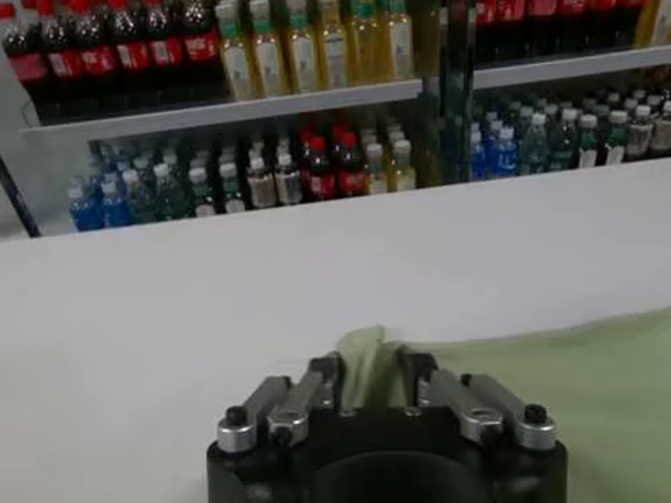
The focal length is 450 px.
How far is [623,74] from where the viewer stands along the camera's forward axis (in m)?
1.305

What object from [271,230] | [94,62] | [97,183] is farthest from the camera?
[97,183]

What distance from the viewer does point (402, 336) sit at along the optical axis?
0.245m

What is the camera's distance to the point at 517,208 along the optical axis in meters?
0.331

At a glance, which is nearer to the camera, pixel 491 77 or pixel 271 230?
pixel 271 230

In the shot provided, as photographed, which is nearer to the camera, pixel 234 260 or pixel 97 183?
pixel 234 260

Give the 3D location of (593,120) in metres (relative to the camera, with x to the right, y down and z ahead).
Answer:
(0.661, -0.333, 1.138)

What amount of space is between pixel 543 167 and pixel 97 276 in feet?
3.813

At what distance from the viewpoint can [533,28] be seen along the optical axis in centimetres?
105.1

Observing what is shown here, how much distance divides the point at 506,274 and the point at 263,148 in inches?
40.19

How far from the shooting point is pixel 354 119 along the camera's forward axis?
1.266 metres

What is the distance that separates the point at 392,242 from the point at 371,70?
2.776ft

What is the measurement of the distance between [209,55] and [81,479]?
97.2 centimetres

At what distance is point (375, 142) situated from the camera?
1.160 meters

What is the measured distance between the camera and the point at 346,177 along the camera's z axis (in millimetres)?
1146

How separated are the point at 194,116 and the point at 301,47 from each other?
28.3cm

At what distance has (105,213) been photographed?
1.127 m

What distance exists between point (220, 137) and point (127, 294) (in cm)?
107.4

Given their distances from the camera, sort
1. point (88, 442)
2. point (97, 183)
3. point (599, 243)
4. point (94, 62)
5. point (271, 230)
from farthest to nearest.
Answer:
point (97, 183)
point (94, 62)
point (271, 230)
point (599, 243)
point (88, 442)

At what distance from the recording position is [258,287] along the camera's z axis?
11.49 inches

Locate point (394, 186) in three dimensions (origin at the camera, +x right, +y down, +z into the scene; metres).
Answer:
(0.154, -0.169, 1.183)

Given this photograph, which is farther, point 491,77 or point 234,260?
point 491,77

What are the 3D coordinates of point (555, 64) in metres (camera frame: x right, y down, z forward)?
(0.514, -0.434, 1.042)
